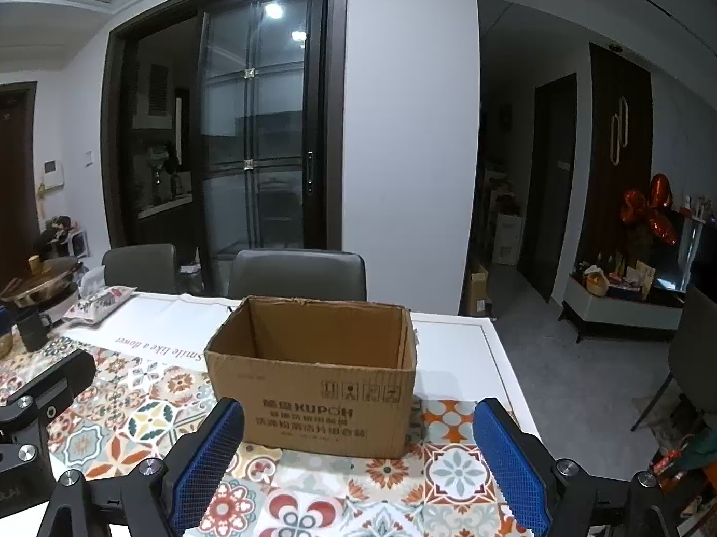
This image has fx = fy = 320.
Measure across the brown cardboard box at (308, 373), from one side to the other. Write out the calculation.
Real size ≈ 20.3 cm
Edge pixels: (302, 450), (315, 300)
Size in the image = sqrt((315 - 302)^2 + (450 - 300)^2) = 151 px
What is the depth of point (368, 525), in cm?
29.4
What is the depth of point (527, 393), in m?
1.51
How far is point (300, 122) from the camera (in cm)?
133.9
